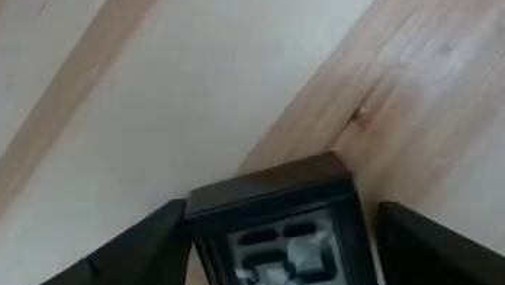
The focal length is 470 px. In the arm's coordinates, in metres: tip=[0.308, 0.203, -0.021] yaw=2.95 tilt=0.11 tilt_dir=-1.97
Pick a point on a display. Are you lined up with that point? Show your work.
Display: at (289, 277)
Spot straight below the gripper: (283, 222)
Gap right in the picture ≈ -0.002 m
Gap up in the picture ≈ 0.001 m
Picture right, in the arm's axes = (cos(yaw), sin(yaw)) = (cos(2.95), sin(2.95)) = (-0.982, 0.190)
Picture up, in the arm's axes = (-sin(yaw), cos(yaw)) = (-0.190, -0.982)
Move = gap right * picture right + gap up * picture up = -0.002 * (-0.982, 0.190) + 0.001 * (-0.190, -0.982) = (0.002, -0.001) m
Target = tip + move = (0.308, 0.203) + (0.002, -0.001) = (0.310, 0.202) m
Distance to move = sqrt(0.002^2 + (-0.001)^2) = 0.002 m
Lined up (within 0.02 m)? 0.002 < 0.02, so yes
